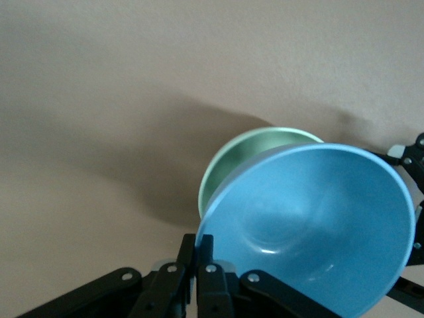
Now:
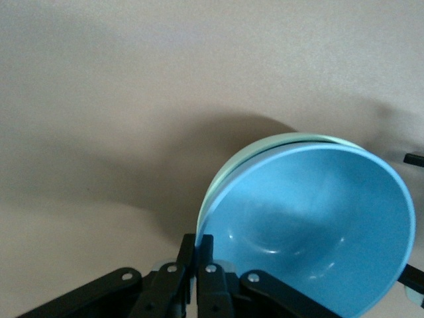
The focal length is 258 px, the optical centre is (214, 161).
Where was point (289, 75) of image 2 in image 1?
[269, 86]
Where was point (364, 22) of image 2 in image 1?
[325, 49]
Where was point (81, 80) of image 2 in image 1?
[111, 83]
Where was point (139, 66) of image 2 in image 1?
[156, 74]
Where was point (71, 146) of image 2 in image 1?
[99, 133]
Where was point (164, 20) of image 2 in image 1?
[176, 42]
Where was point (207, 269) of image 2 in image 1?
on the gripper
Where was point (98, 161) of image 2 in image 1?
[119, 146]
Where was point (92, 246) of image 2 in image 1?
[108, 217]
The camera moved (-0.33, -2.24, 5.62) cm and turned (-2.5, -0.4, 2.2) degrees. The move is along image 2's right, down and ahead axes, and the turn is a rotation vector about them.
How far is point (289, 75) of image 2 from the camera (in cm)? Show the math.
Same point in image 1: (269, 86)
Lens distortion: small
With the camera's turn undone = (269, 86) rotated by (2.5, 0.4, -2.2) degrees = (268, 71)
Shift in x = 268 - 289 = -21 px
Pixels from centre = 268 - 214 = 54 px
Depth = (focal length × move right - pixels from centre × move ahead) / shift = (258 × (-0.33) - 54 × 5.62) / (-21) = (-85.14 - 303.48) / (-21) = -388.62 / (-21) = 18.5 cm
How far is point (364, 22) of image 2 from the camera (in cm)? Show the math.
Same point in image 1: (325, 49)
Lens distortion: small
With the camera's turn undone = (325, 49) rotated by (2.5, 0.4, -2.2) degrees = (325, 31)
Shift in x = 325 - 364 = -39 px
Pixels from centre = 325 - 214 = 111 px
Depth = (focal length × move right - pixels from centre × move ahead) / shift = (258 × (-0.33) - 111 × 5.62) / (-39) = (-85.14 - 623.82) / (-39) = -708.96 / (-39) = 18.2 cm
